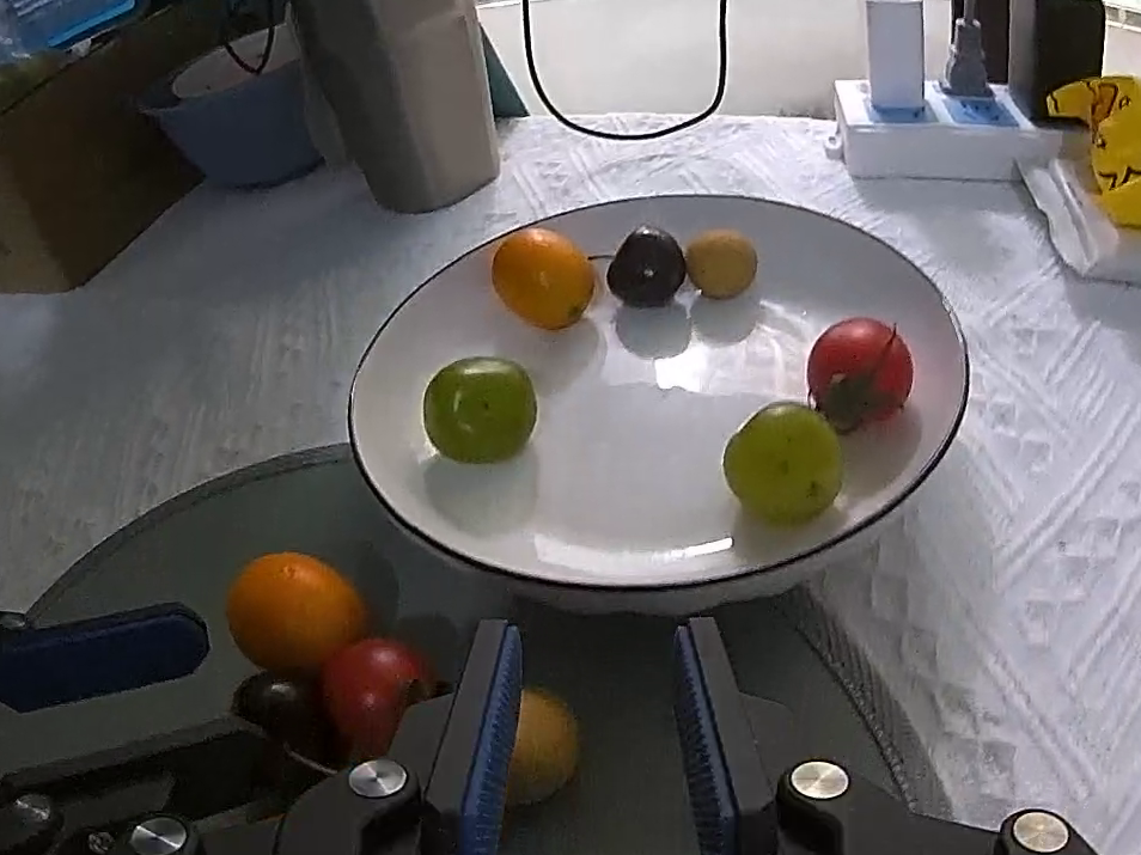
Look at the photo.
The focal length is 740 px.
Suppose you stand behind the camera facing the same way. Which shoulder, left or right, is the power strip closer to?
Right
For an observer way out past the power strip and the yellowish fruit at column 548, row 731, facing the camera, which would be the background object, the yellowish fruit at column 548, row 731 or the power strip?
The yellowish fruit
With x increasing rightward, is the step dx from the power strip to the image centre positive?
No
